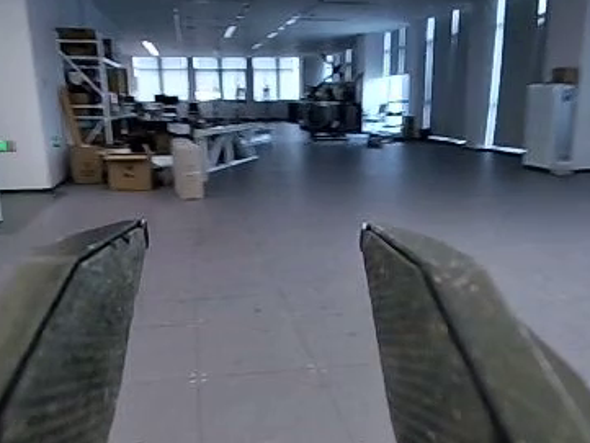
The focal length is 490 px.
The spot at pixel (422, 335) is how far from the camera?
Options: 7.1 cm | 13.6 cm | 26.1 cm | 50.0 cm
7.1 cm
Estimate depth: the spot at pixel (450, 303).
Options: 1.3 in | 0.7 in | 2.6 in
2.6 in
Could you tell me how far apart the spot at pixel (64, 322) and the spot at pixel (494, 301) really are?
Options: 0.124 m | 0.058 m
0.058 m
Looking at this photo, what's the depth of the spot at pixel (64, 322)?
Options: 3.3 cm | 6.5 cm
6.5 cm
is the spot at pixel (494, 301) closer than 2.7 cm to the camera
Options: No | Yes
No
